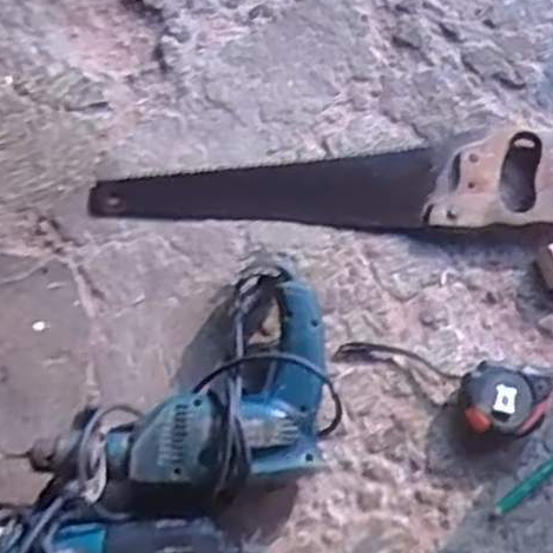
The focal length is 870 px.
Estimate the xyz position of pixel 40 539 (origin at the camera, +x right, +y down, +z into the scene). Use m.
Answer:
(-0.195, 0.217, 0.766)

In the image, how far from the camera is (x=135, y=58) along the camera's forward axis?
3.356 feet

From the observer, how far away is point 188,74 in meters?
1.00

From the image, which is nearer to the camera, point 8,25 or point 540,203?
point 540,203

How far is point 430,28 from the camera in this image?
1.01 m

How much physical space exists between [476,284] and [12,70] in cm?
57.7

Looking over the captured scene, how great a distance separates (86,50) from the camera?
1.03 meters

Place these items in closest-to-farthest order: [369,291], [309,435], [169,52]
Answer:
[309,435] < [369,291] < [169,52]

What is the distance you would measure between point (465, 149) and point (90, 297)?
0.43 metres

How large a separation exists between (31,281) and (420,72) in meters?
0.49

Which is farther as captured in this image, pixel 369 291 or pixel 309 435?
pixel 369 291

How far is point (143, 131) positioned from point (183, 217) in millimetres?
116

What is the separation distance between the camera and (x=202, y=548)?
0.78m

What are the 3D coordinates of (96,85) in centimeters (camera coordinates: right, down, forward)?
(-20.5, -21.8, 99.1)

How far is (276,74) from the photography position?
99.9cm

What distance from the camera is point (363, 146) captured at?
37.94 inches

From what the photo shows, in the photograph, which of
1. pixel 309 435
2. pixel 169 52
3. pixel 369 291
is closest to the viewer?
pixel 309 435

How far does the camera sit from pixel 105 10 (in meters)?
1.04

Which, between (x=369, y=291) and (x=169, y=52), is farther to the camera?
(x=169, y=52)

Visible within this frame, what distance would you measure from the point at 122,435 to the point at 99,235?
0.742 ft

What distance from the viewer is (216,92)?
3.238 ft

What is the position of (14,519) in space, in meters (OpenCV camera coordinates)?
(-0.224, 0.207, 0.792)

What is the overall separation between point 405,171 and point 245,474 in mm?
365
